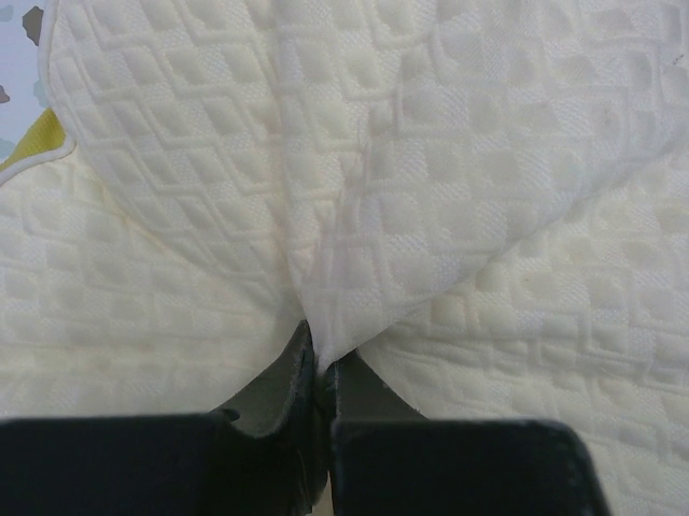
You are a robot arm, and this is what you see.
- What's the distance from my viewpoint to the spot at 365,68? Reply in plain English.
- The range from the camera to the spot at 365,68 is 11.2 cm.
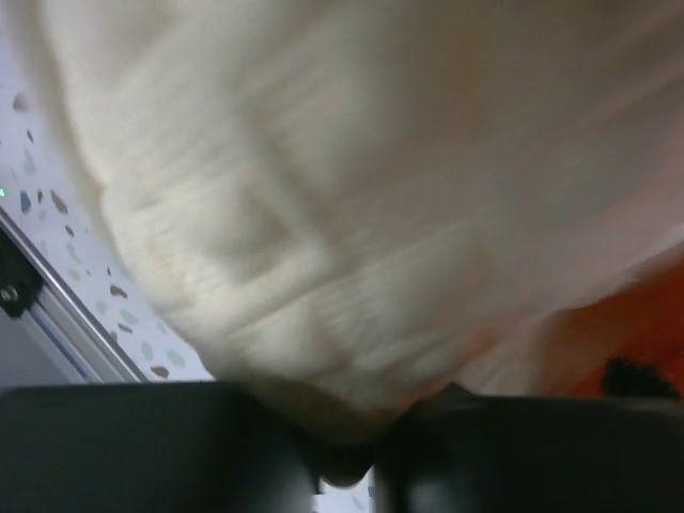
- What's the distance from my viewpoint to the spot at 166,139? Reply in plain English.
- The range from the camera to the spot at 166,139 is 6.3 cm.
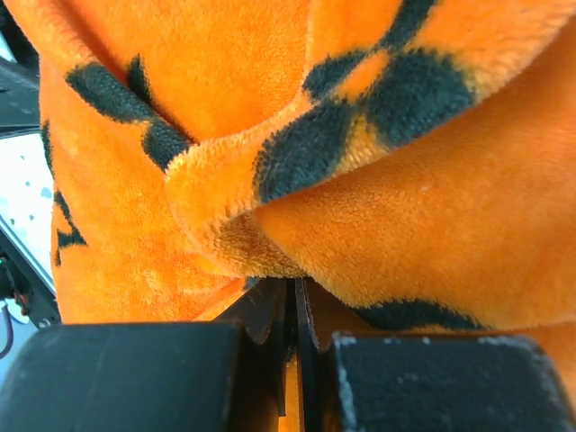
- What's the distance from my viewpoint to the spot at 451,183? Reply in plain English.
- The range from the camera to the spot at 451,183 is 8.3 cm.
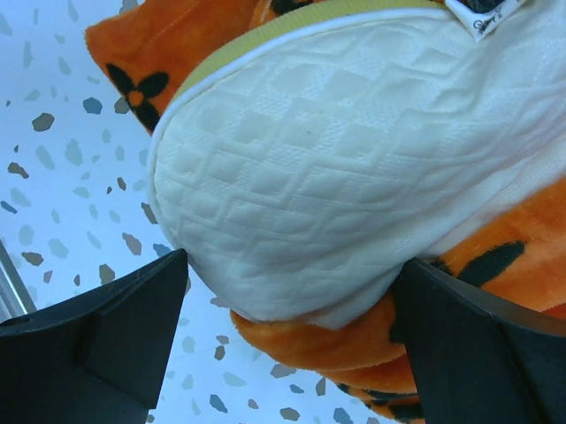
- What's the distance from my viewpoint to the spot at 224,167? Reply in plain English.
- The range from the camera to the spot at 224,167 is 10.4 cm.
